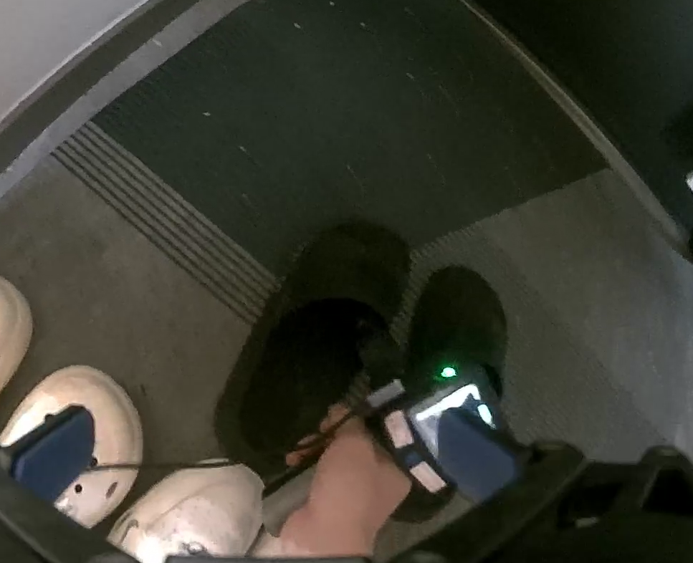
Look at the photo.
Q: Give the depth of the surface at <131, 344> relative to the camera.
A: 17.8in
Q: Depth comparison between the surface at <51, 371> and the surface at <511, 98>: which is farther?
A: the surface at <511, 98>
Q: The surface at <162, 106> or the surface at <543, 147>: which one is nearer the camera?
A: the surface at <162, 106>
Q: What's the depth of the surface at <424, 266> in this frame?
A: 24.4in
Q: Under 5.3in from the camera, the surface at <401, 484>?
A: no
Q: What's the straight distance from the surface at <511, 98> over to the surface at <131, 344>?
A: 26.4in
